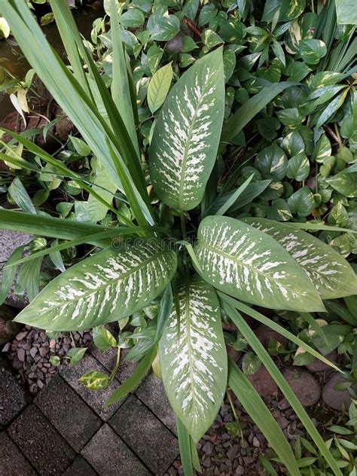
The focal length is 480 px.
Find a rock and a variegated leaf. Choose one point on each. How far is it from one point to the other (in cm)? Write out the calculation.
Rock: at (303, 385), depth ≈ 102.3 cm
Variegated leaf: at (103, 288), depth ≈ 72.3 cm
Difference in the image plane ≈ 45.0 cm
Depth difference = 102.3 − 72.3 = 30.0 cm
Distance = √(difference in the image plane² + depth difference²) = √(45.0² + 30.0²) = 54.1 cm
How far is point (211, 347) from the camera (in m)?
0.805
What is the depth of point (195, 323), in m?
0.830
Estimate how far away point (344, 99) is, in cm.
93.0
